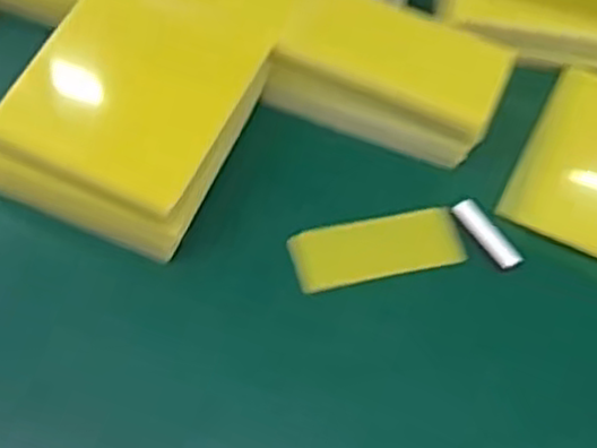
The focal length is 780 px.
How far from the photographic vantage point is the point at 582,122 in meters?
0.554

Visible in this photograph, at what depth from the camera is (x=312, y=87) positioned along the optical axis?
54.1 centimetres

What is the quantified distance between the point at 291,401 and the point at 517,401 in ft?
0.422

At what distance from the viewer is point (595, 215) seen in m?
0.522

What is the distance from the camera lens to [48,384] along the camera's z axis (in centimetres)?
43.9

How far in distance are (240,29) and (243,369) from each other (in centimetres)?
22.3

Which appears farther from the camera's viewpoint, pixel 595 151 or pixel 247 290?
pixel 595 151

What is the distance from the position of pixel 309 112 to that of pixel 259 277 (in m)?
0.127

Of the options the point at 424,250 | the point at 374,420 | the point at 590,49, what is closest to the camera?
the point at 374,420

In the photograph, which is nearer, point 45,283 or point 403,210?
point 45,283

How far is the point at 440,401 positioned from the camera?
460 mm

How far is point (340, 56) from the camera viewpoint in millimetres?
539

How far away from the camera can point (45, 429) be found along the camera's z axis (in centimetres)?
42.3

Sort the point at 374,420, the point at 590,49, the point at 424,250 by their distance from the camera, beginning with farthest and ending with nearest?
the point at 590,49, the point at 424,250, the point at 374,420

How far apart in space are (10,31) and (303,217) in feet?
0.896

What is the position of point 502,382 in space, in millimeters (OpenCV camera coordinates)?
(116, 93, 466)

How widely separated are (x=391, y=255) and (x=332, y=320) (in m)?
0.060

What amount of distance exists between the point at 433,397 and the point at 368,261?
93 millimetres

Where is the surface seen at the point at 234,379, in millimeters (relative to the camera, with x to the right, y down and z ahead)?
(-38, 91, 449)

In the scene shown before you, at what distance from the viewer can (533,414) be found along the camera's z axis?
45.8cm

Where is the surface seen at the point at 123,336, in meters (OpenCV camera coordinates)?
(-0.106, 0.068, 0.459)

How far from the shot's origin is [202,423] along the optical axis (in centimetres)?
43.5

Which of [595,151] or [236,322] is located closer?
[236,322]
